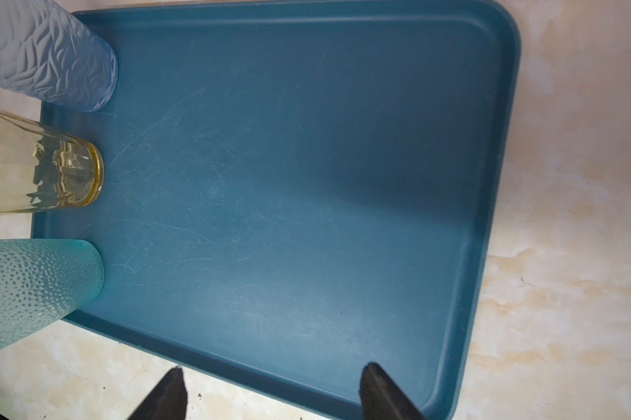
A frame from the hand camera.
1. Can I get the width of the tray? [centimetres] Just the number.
30.5
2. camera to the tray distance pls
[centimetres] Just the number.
21.4
